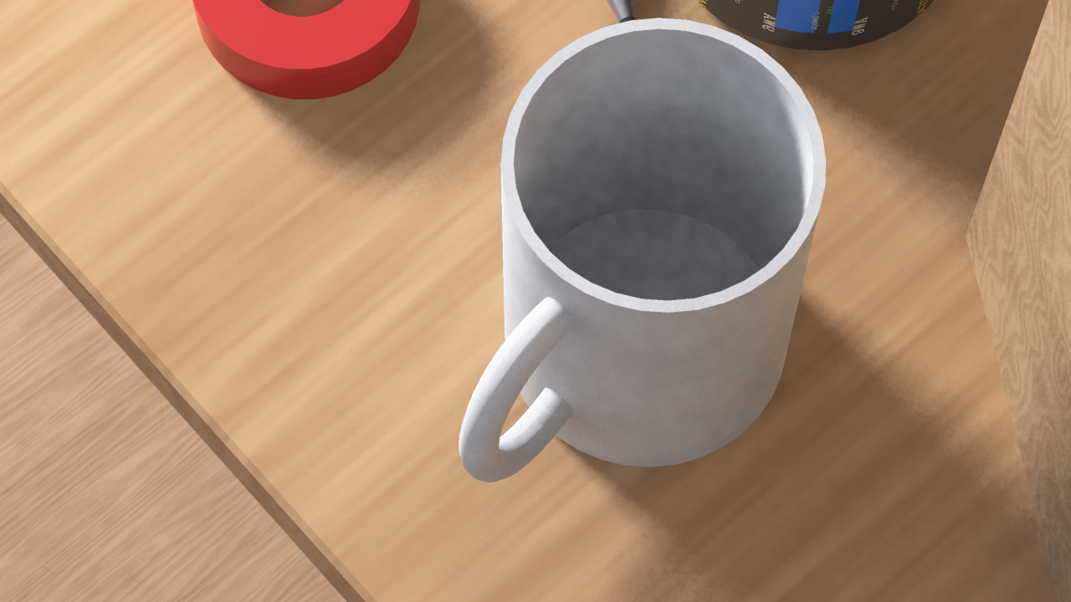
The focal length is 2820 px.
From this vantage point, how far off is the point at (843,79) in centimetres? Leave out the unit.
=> 80.9
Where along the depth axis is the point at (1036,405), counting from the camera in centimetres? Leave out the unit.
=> 73.9
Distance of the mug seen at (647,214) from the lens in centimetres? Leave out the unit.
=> 78.8
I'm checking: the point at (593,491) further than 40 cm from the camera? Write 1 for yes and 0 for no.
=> 1
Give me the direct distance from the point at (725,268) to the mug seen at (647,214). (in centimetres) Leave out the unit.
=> 2.7
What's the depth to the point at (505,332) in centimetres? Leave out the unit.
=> 76.6
